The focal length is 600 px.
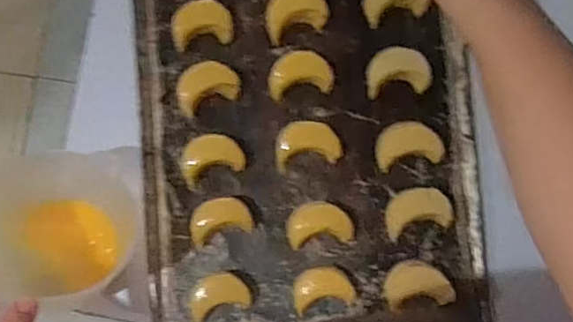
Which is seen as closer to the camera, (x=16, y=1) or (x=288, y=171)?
(x=288, y=171)

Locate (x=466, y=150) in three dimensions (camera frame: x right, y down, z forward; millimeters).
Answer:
(181, -10, 604)

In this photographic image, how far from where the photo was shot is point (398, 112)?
62.5cm

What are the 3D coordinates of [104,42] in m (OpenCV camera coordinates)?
(-0.193, -0.124, 0.644)

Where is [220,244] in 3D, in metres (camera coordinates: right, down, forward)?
(-0.067, 0.086, 0.609)

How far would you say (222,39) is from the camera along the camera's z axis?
0.62m

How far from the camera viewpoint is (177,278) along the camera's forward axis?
601 millimetres

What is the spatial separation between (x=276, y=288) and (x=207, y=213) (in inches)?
4.05

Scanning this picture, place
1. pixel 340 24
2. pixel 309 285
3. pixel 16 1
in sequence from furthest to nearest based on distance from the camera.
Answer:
pixel 16 1 > pixel 340 24 > pixel 309 285

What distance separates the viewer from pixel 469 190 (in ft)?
1.97

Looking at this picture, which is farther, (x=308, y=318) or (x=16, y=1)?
(x=16, y=1)

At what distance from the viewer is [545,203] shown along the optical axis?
1.194ft

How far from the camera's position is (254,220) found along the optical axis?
611 millimetres

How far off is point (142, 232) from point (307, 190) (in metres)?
0.17

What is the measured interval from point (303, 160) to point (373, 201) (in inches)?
3.28

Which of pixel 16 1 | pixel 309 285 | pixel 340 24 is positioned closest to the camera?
pixel 309 285

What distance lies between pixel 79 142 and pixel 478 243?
0.42m

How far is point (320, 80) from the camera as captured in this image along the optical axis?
609mm

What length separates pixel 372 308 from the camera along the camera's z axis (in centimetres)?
58.9

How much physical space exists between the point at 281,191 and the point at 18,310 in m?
0.27

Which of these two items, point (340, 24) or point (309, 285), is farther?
point (340, 24)

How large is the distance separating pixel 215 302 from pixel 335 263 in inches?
4.87

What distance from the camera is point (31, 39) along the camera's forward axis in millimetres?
1464
